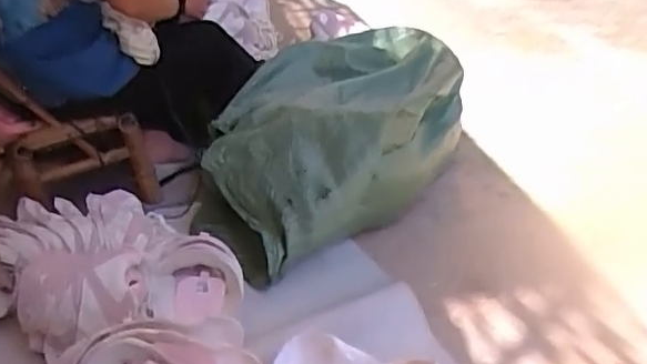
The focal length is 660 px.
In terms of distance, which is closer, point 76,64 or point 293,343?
point 293,343

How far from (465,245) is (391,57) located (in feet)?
1.610

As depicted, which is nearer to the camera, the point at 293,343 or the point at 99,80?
the point at 293,343

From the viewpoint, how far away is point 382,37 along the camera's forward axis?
1659mm

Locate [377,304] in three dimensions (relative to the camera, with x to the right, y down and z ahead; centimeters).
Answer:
(9.6, 21.7, 113.8)

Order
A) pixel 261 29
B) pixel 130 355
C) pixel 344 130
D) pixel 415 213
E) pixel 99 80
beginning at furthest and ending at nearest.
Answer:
pixel 261 29 → pixel 415 213 → pixel 99 80 → pixel 344 130 → pixel 130 355

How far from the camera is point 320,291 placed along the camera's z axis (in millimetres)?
1252

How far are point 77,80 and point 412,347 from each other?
32.16 inches

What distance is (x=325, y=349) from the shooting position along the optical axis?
2.490 feet

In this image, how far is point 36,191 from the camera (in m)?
1.359

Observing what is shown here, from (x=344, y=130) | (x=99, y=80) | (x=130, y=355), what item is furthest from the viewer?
(x=99, y=80)

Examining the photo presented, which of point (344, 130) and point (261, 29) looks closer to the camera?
point (344, 130)

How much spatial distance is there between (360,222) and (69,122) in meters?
0.621

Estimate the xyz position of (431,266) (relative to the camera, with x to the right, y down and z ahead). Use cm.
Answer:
(22.6, 17.9, 136.2)

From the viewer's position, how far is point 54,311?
1017mm

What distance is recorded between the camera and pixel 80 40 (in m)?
1.299

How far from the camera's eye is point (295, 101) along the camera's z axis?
132.7 cm

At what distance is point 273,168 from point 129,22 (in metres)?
0.409

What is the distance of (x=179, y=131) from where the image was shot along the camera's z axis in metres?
1.575

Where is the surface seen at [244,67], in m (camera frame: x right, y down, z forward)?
(-0.190, -0.274, 1.609)

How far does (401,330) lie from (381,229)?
396 millimetres

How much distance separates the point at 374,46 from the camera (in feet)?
5.359

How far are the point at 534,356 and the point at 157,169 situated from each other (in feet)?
3.110
